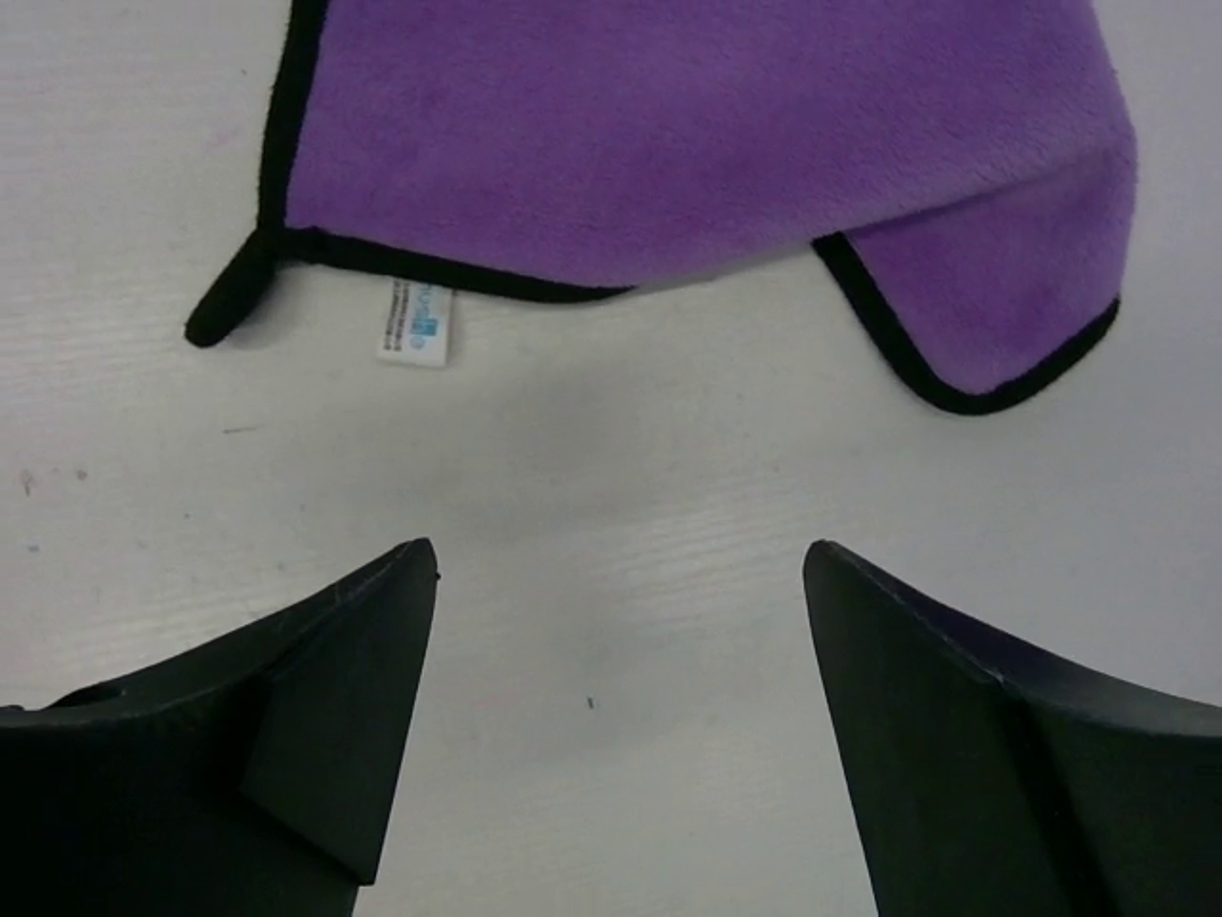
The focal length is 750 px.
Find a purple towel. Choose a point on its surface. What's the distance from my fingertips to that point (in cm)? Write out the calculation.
Where the fingertips would meet: pixel (619, 561), depth ≈ 14.9 cm
Purple towel: pixel (554, 151), depth ≈ 21.7 cm
Ahead = object depth - fingertip depth = 21.7 - 14.9 = 6.8 cm
Right of the fingertips ≈ -1.9 cm
Down from the fingertips ≈ -11.0 cm
Straight-line distance = sqrt(ahead^2 + right^2 + down^2) = sqrt(6.8^2 + (-1.9)^2 + (-11.0)^2) = 13.1 cm
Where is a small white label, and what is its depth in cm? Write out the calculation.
Position in the image: (413, 339)
Edge pixels: (411, 363), (423, 284)
Span in pixels = sqrt((423 - 411)^2 + (363 - 284)^2) = 80 px
Real span ≈ 2.4 cm
Distance from the camera = focal length * real span / span in pixels = 750 * 2.4 / 80 = 22.5 cm
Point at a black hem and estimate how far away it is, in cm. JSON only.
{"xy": [867, 300], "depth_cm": 23.9}
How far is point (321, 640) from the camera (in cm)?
9.3
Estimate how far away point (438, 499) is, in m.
0.236
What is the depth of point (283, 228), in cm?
21.3
